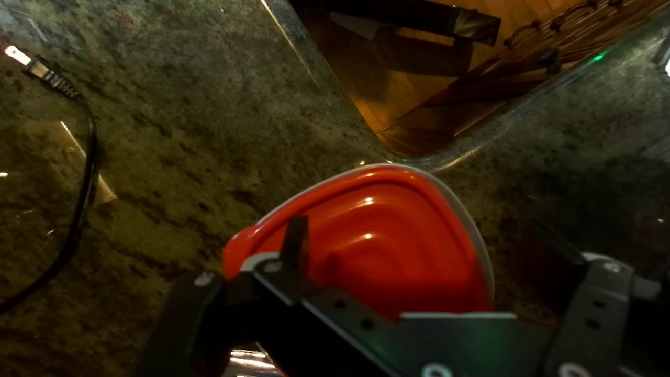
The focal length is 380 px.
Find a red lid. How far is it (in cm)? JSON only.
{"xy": [391, 249], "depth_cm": 25.2}
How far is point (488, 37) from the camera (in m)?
1.125
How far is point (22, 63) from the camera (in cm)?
29.9
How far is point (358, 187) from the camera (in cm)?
24.7
